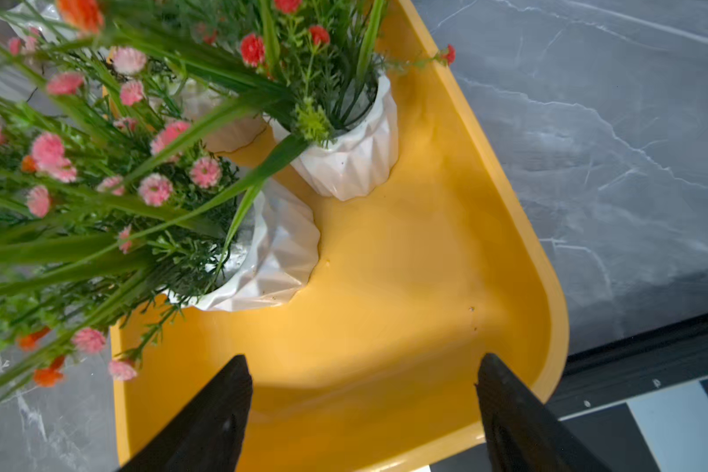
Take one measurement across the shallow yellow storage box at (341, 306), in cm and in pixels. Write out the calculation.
Physical span ≈ 25.3 cm
Edges: (117, 424), (523, 212)
Span in the image = √((523 − 117)² + (424 − 212)²) = 458 px
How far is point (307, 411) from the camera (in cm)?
20.9
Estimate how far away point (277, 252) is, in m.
0.181
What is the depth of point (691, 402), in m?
0.149
